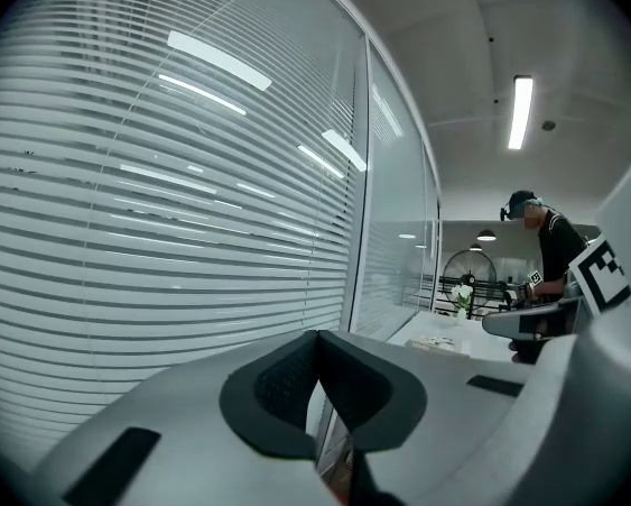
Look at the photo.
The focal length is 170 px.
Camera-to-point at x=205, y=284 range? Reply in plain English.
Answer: Maybe 0.200 metres.
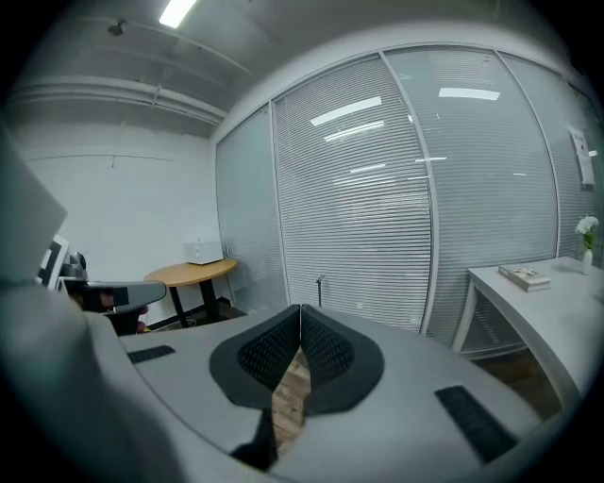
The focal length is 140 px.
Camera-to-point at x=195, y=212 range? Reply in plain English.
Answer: Maybe 1.438 metres.
